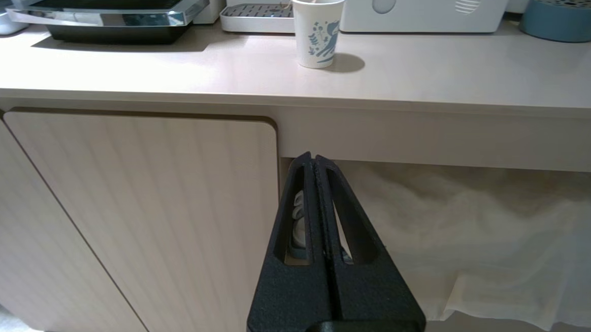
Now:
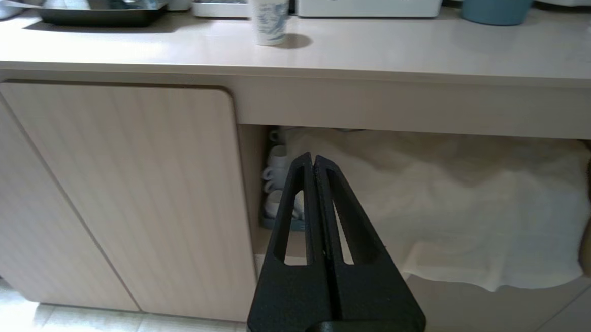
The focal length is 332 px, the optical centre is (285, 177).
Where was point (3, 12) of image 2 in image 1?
[8, 27]
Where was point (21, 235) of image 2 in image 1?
[26, 267]
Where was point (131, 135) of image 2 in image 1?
[155, 169]
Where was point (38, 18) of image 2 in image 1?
[47, 33]
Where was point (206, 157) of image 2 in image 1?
[240, 193]
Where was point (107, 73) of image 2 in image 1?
[131, 101]
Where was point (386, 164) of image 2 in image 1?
[429, 191]
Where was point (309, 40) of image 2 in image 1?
[361, 62]
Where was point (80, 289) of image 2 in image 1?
[90, 318]
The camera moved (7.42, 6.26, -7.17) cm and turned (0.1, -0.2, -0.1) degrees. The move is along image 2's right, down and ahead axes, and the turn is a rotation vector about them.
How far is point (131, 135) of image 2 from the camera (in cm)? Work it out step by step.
Match in image 1: (155, 169)
Lens distortion: small
Corrected for the turn = (155, 169) rotated by (-0.1, 0.2, 0.1) degrees = (156, 169)
Parallax in y = 169 - 135 = 34 px
Pixels from centre = 169 - 177 = -8 px
Depth = (focal length * move down - pixels from centre * move ahead) / parallax = (332 * 6.26 - (-8) * (-7.17)) / 34 = (2078.32 - 57.36) / 34 = 2020.96 / 34 = 59.4 cm
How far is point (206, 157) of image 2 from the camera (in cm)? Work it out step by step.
Match in image 1: (240, 193)
Lens distortion: small
Corrected for the turn = (240, 193) rotated by (-0.1, 0.2, 0.1) degrees = (241, 193)
Parallax in y = 193 - 157 = 36 px
Pixels from centre = 193 - 177 = 16 px
Depth = (focal length * move down - pixels from centre * move ahead) / parallax = (332 * 6.26 - 16 * (-7.17)) / 36 = (2078.32 - (-114.72)) / 36 = 2193.04 / 36 = 60.9 cm
